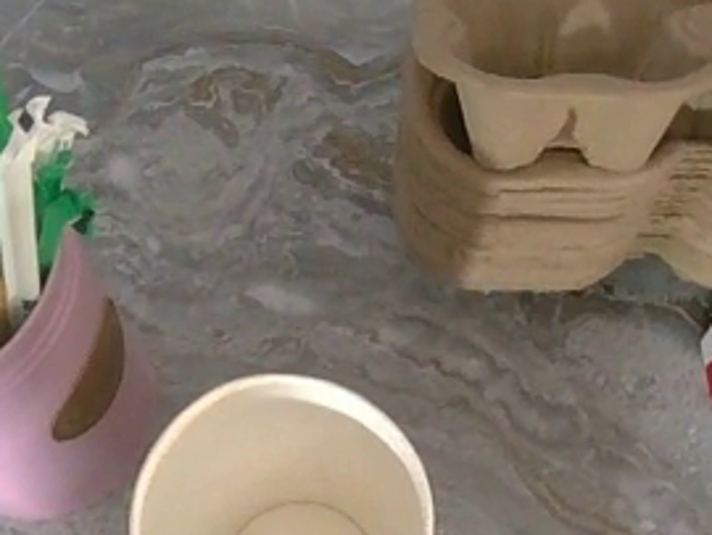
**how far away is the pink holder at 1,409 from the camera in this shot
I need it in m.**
0.342 meters

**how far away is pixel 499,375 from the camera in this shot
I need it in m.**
0.477 meters

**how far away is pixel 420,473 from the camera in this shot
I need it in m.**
0.296 meters

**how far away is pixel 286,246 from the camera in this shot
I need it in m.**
0.511 meters

